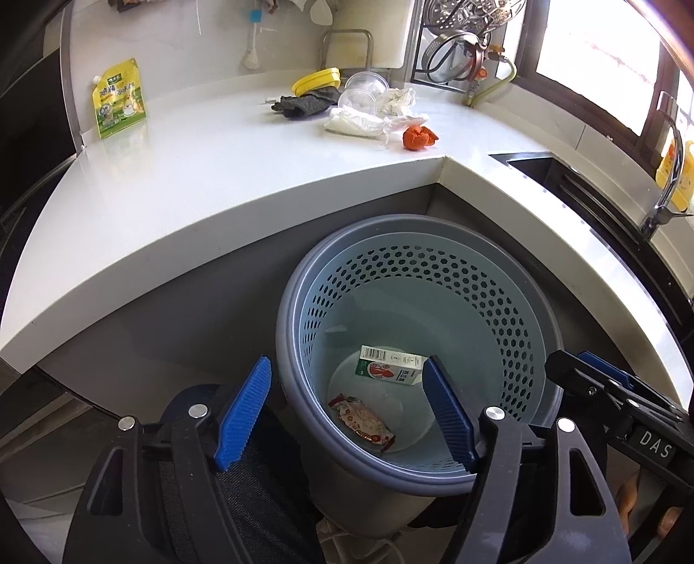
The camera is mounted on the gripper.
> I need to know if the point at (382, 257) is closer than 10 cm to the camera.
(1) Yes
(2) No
(2) No
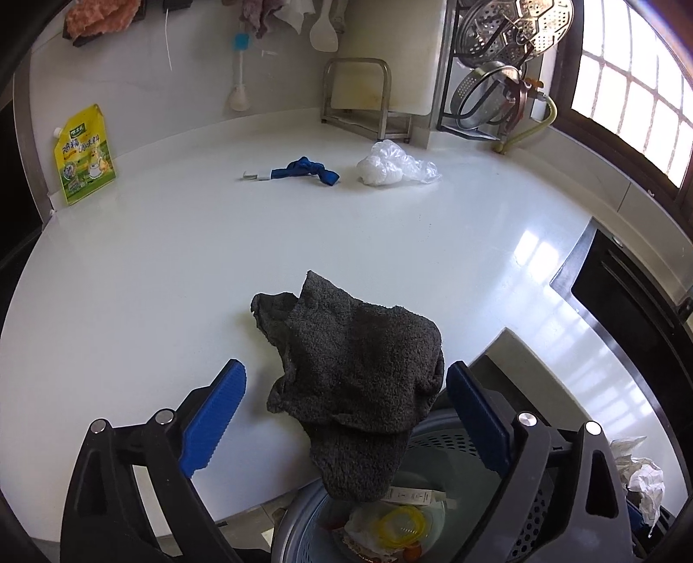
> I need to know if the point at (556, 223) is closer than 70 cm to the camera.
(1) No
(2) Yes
(2) Yes
